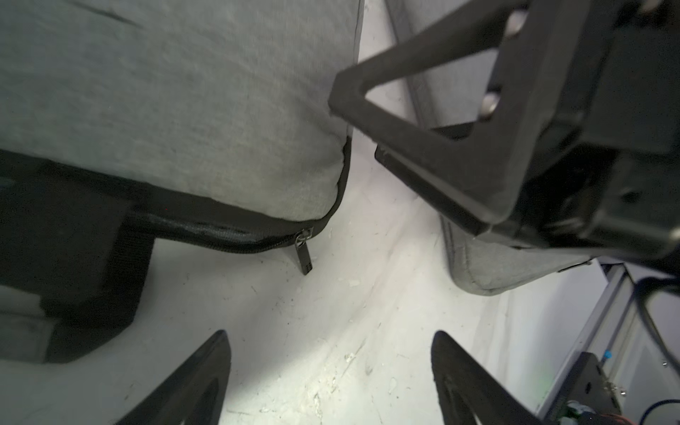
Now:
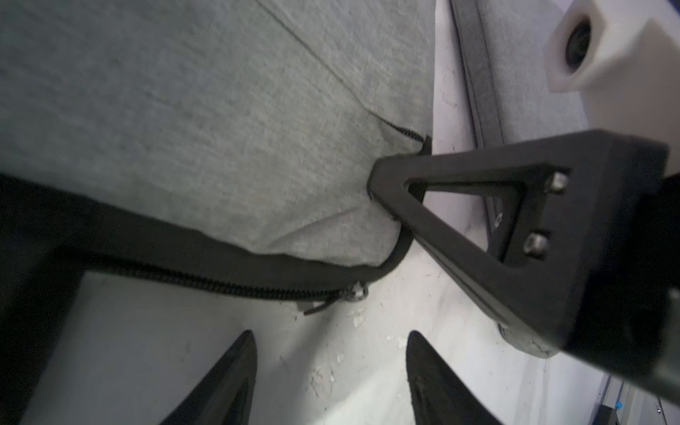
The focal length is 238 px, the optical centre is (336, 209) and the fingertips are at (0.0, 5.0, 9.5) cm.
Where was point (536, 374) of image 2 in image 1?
[496, 317]
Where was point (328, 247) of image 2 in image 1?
[286, 208]
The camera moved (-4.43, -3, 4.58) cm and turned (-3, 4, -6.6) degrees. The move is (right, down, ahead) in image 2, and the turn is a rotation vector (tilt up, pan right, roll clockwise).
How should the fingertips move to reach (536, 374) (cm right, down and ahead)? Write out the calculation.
Same point in image 1: (496, 317)
Lens distortion: small
Without the rotation = (496, 317) rotated by (3, -4, 6.6) degrees = (458, 314)
Parallax in x = 458 - 536 = -78 px
Pixels from centre = 458 - 336 = 122 px
Depth = (focal length × move right - pixels from centre × move ahead) / parallax = (238 × (-4.43) - 122 × 4.58) / (-78) = (-1054.34 - 558.76) / (-78) = -1613.1 / (-78) = 20.7 cm
Right of the camera ≈ 17.5 cm
Down from the camera ≈ 13.5 cm
Offset = (right, down, depth) - fingertips = (17.5, 13.5, 20.7) - (0.0, 5.0, 9.5) = (17.5, 8.5, 11.2) cm
Would the fingertips close on that exact spot? no
